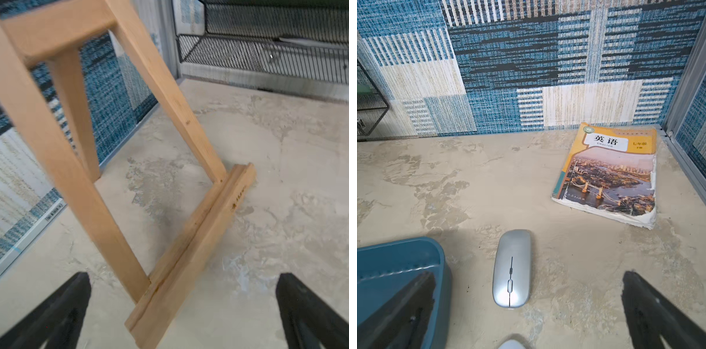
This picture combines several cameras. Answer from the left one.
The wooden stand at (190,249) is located 3.3 in from the end effector's fingertips.
